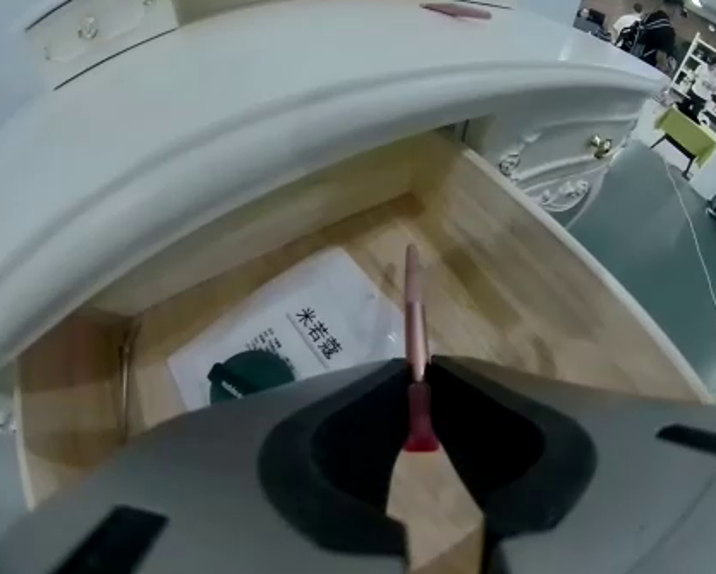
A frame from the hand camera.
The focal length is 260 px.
the spot at x=218, y=24 vs the drawer at x=515, y=263, which is further away the spot at x=218, y=24
Is the thin pink stick at x=412, y=303 or the white printed sheet at x=306, y=329 the nearer one? the thin pink stick
The spot at x=548, y=55 — depth? In mm, please. No need to be exact. 90 millimetres
In this picture, how far from the camera is the spot at x=284, y=86? In mm, please. No need to be exact. 69 millimetres
Depth to the spot at x=191, y=289, please. In mm, please. No need to be exact. 194 millimetres
What depth would a depth sensor at the camera report for the spot at x=624, y=229? In mm, please. No need to be exact. 874 millimetres
Between the spot at x=527, y=157 and the spot at x=323, y=66, which is nearer the lens? the spot at x=323, y=66
